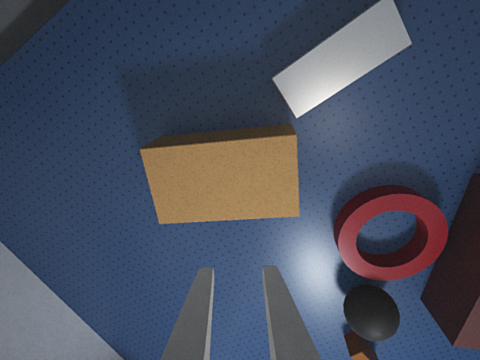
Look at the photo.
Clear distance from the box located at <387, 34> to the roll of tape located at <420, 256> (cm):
11.8 cm
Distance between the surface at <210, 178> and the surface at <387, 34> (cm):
19.6 cm
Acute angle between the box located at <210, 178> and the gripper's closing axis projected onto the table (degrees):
6°
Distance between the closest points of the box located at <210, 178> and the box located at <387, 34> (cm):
0.9 cm
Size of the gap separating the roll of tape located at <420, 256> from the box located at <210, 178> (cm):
5.9 cm
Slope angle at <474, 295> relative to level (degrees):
89°
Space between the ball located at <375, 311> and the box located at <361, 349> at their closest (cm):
4.0 cm
